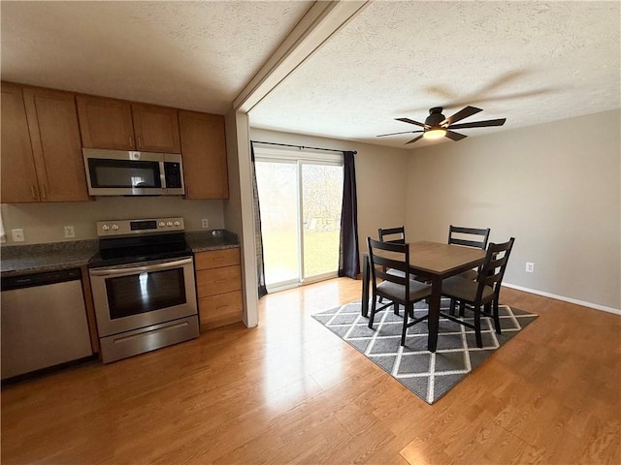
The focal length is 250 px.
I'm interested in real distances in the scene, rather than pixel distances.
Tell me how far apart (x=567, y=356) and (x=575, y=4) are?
252cm

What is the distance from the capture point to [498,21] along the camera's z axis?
4.36 ft

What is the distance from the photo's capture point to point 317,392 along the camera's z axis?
1.80 metres

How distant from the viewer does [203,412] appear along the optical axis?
166cm

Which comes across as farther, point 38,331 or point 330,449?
point 38,331

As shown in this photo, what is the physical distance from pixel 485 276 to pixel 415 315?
1006 millimetres

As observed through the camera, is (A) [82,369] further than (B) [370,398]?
Yes

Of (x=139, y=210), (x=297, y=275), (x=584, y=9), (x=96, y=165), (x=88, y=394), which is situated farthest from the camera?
(x=297, y=275)

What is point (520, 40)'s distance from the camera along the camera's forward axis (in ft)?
4.88

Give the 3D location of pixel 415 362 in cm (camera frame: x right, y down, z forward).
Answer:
(88, 109, 209)

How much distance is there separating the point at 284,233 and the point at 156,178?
1.81m

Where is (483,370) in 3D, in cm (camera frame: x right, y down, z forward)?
(137, 110, 200)

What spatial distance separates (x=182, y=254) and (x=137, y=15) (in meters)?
1.73

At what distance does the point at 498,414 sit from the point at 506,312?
1720mm

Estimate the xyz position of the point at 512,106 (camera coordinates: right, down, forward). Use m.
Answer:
(2.07, -1.29, 2.57)

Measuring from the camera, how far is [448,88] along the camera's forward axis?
7.04ft

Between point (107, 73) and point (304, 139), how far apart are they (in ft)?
7.69

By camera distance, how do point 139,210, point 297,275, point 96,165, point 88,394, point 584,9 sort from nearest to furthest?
point 584,9 → point 88,394 → point 96,165 → point 139,210 → point 297,275

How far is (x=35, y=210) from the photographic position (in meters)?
2.27

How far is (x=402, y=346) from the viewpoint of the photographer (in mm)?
2311

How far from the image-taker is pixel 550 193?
128 inches

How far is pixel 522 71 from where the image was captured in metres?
1.86

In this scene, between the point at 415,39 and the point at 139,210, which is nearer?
the point at 415,39
